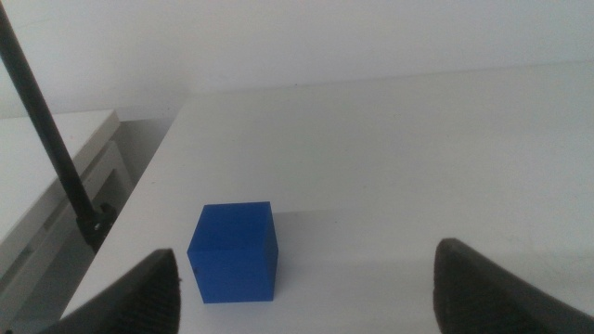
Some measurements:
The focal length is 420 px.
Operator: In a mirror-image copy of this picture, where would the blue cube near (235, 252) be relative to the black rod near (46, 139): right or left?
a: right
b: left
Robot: b
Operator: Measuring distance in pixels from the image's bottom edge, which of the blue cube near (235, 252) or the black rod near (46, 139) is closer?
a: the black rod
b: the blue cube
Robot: b
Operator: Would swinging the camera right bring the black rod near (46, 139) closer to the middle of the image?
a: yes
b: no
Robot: b
